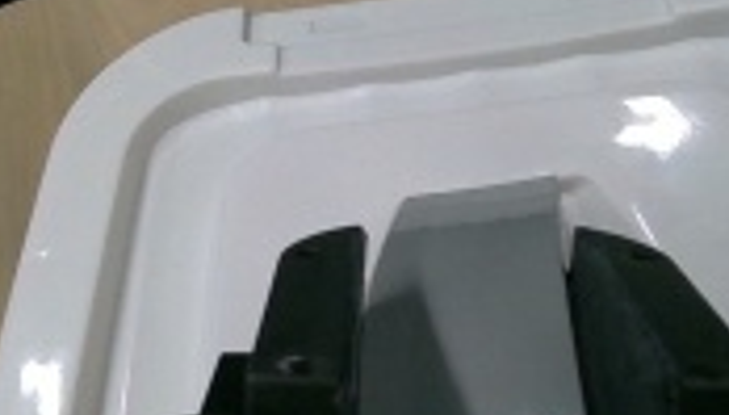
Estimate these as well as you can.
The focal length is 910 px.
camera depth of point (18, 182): 397 millimeters
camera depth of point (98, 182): 173 millimeters
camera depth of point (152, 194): 176 millimeters
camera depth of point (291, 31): 189 millimeters
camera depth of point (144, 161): 179 millimeters
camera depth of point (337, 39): 183 millimeters
